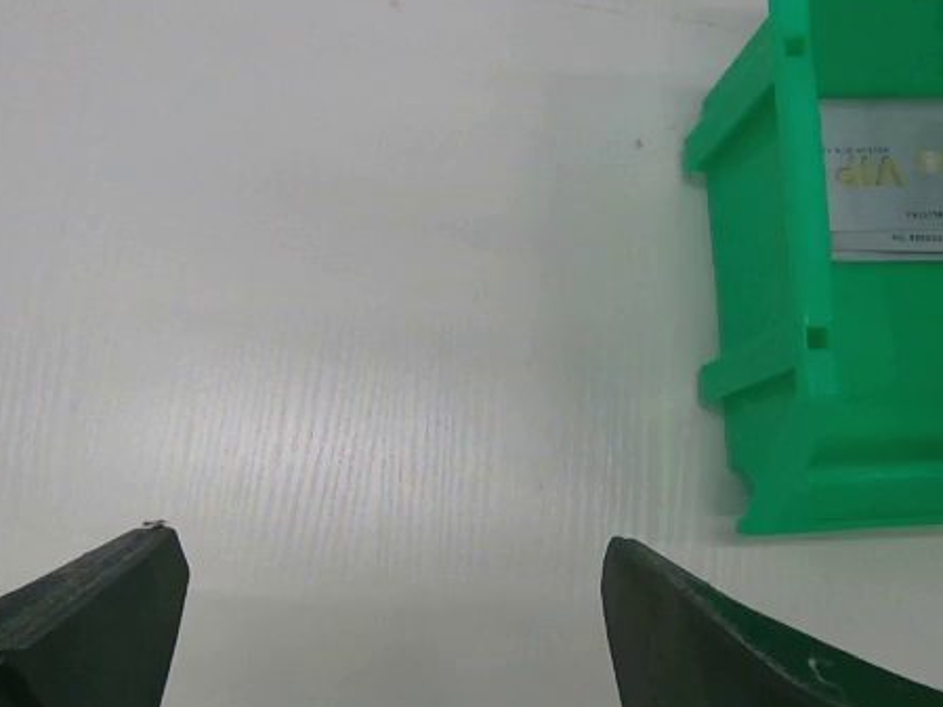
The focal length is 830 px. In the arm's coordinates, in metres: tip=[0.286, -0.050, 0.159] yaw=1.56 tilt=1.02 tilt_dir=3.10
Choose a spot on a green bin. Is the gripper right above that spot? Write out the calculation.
Green bin: at (893, 395)
Spot straight below the gripper: (382, 556)
Error right in the image ≈ 0.192 m
Error up in the image ≈ 0.063 m
Image right, in the arm's axes = (cos(yaw), sin(yaw)) = (cos(1.56), sin(1.56)) = (0.011, 1.000)
Image up, in the arm's axes = (-sin(yaw), cos(yaw)) = (-1.000, 0.011)
Move = error right * image right + error up * image up = 0.192 * (0.011, 1.000) + 0.063 * (-1.000, 0.011) = (-0.061, 0.193) m
Target = tip + move = (0.286, -0.050) + (-0.061, 0.193) = (0.225, 0.143) m
Distance to move = sqrt((-0.061)^2 + 0.193^2) = 0.202 m
Lined up (within 0.02 m)? 0.202 >= 0.02, so no
